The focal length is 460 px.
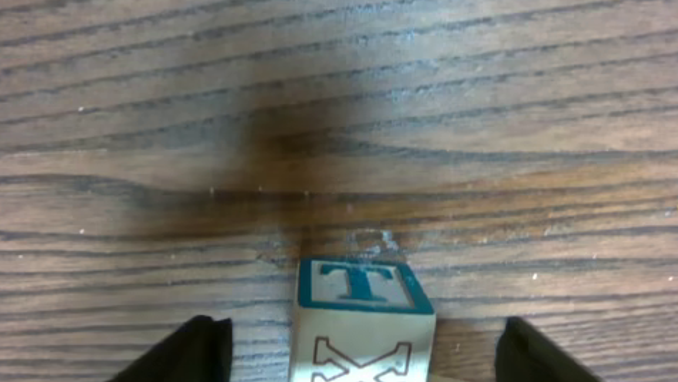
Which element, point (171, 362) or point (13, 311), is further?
point (13, 311)

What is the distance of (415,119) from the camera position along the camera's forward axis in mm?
118

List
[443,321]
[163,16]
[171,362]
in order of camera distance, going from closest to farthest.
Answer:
1. [171,362]
2. [163,16]
3. [443,321]

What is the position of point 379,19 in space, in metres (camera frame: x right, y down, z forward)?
(0.010, -0.042, 0.112)

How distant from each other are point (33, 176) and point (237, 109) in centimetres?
5.3

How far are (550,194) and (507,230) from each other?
0.59 inches

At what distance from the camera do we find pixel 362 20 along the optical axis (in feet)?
0.368

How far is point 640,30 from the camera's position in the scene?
0.383 ft

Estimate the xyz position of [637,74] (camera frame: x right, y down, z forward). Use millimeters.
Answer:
(79, -31, 119)

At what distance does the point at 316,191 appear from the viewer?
4.74 inches

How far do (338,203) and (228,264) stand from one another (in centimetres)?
3.3

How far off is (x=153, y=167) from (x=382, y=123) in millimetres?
59

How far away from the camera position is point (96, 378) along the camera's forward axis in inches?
5.01

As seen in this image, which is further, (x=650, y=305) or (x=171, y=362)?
(x=650, y=305)

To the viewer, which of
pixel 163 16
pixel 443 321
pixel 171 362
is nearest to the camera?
pixel 171 362

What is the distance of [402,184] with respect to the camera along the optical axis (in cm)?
12.1

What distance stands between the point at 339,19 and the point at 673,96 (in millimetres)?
91

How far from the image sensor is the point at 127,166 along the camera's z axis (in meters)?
0.116

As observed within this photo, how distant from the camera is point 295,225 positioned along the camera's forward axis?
122 millimetres

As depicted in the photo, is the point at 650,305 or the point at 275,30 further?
the point at 650,305

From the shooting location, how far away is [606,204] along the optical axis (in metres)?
0.126

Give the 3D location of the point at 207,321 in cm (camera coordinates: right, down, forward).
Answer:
(-2.6, 2.6, 9.3)

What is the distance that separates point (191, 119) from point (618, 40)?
11.1cm
